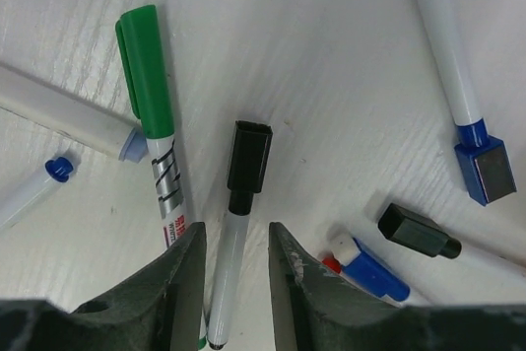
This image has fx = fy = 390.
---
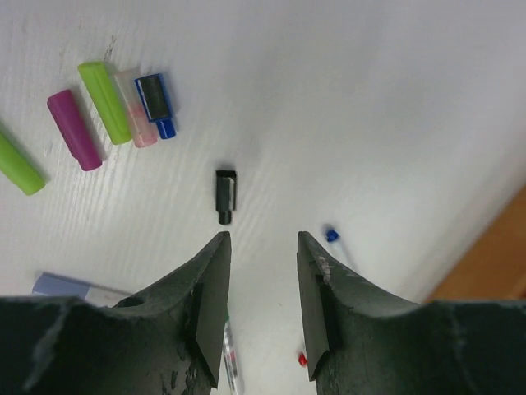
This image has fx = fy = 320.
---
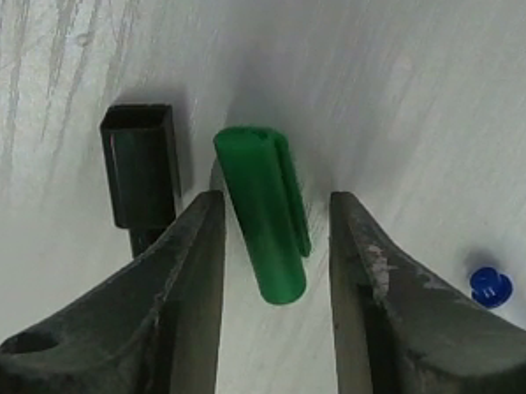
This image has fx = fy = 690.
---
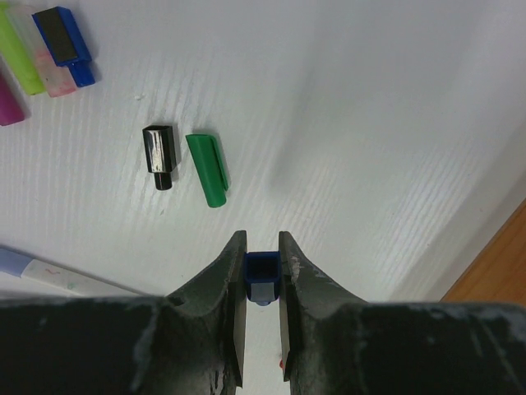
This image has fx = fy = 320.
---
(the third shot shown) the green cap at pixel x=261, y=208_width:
1.5 cm
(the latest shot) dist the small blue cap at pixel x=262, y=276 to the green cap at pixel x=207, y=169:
7.1 cm
